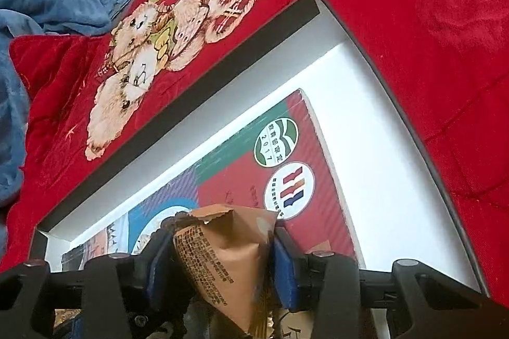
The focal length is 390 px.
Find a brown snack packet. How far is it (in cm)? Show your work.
Position in the image: (223, 242)
Edges: (208, 303), (227, 205)
Span in the image = sqrt((227 - 208)^2 + (303 - 205)^2) = 100 px
Real span: about 3.4 cm
Depth = focal length * real span / span in the image = 390 * 3.4 / 100 = 13.3 cm
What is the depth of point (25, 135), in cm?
61.7
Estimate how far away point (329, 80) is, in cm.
20.3
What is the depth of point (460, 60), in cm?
14.5
